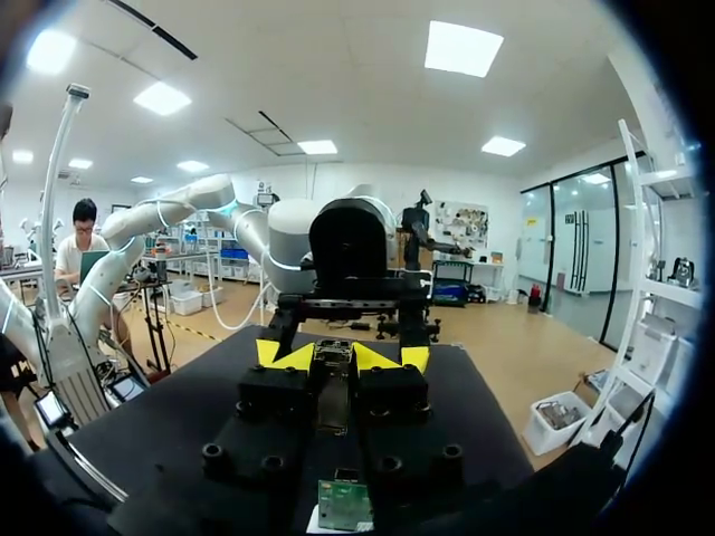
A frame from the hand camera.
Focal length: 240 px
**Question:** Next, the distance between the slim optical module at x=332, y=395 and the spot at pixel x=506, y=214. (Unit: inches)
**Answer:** 195.5 in

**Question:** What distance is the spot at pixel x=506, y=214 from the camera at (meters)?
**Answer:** 3.730 m

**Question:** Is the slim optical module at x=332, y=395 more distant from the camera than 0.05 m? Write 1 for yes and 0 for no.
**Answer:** 1

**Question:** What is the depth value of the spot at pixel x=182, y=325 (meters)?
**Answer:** 2.167 m

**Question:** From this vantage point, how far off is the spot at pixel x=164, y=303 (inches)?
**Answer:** 98.5 in

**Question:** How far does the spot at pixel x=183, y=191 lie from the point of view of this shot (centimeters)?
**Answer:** 55.0 cm

